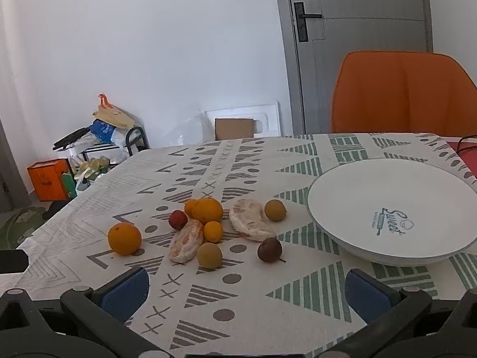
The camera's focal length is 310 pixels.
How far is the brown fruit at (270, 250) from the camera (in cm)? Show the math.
Actual size ≈ 2.7 cm
Opposite edges: (261, 260), (279, 242)
Size in the image = sqrt((279 - 261)^2 + (260 - 242)^2) = 25 px
Distance = focal length * actual size / size in the image = 310 * 2.7 / 25 = 33.5 cm
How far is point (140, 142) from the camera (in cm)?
201.8
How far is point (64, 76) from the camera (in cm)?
191.9
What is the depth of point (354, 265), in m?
0.286
